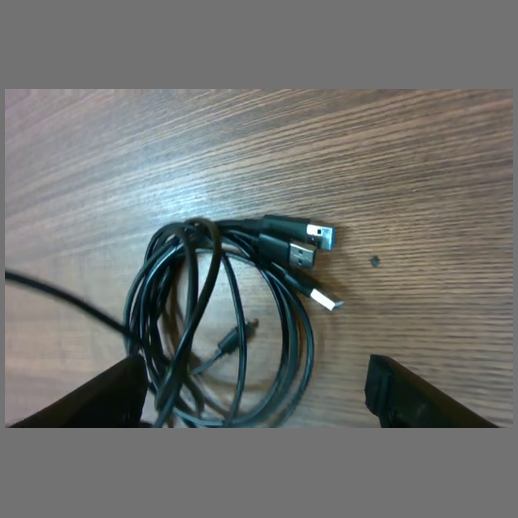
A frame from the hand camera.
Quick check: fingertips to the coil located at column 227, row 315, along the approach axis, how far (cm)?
7.9 cm
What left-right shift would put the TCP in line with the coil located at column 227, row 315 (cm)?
Left: 2.1 cm
